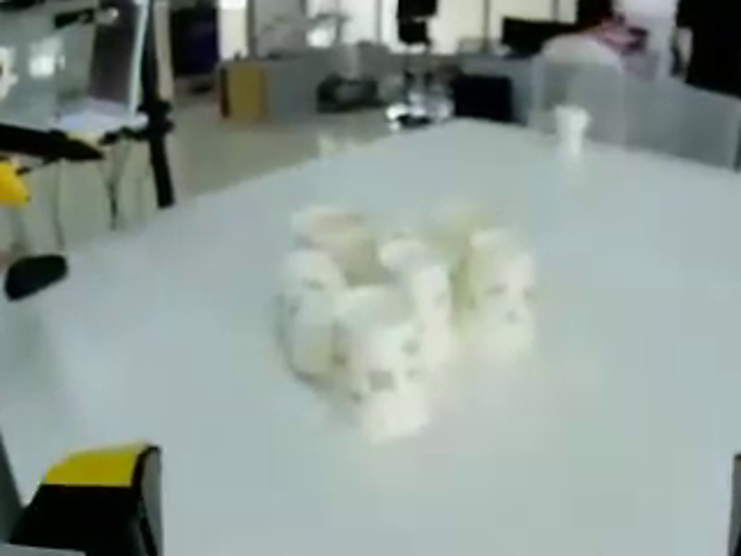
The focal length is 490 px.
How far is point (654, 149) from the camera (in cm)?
108.1
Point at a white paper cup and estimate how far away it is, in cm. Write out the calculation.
Pixel: (378, 334)
Opposite edges: (339, 366), (420, 359)
Span in pixels = √((420 - 339)² + (366 - 359)²) = 81 px
Real span ≈ 5.1 cm
Depth = focal length · real span / span in pixels = 490 · 5.1 / 81 = 30.9 cm
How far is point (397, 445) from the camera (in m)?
0.302
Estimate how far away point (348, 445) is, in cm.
30.1
